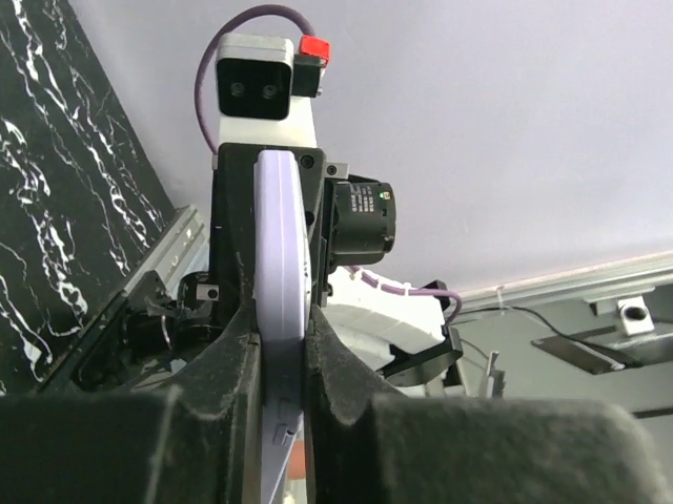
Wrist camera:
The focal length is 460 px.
From the camera, how far is point [339, 387]? No need to be exact. Reply in plain English.

Point [339, 387] sits about 0.08 m away.

Report the depth value at point [313, 209]. No need to be exact. Reply in plain English.

It's roughly 0.24 m from the lens.

At what distance from the camera does point [144, 55] appear? No need to be exact. Reply in plain English.

It's roughly 0.61 m from the lens.

Which is the far one, point [207, 392] or point [53, 74]? Reply in plain English.

Point [53, 74], it's more distant.

Report the depth value at point [170, 137]. No need to be exact. Reply in plain English.

The camera is 0.67 m from point [170, 137].

Please report the distance between the lens and point [15, 103]. No need to be exact. Reply in plain English.

0.42 m or so.

